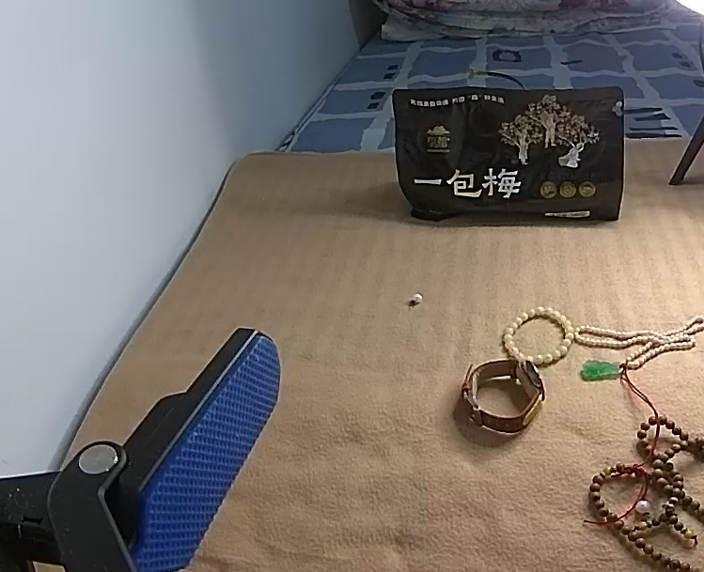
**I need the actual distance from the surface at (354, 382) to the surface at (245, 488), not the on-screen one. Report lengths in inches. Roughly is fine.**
About 5 in.

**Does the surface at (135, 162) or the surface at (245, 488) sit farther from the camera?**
The surface at (135, 162).

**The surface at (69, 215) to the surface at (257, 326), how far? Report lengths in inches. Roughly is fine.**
About 8 in.

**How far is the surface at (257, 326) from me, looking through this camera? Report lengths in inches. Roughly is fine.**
About 21 in.

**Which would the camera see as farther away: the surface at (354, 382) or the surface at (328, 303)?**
The surface at (328, 303).

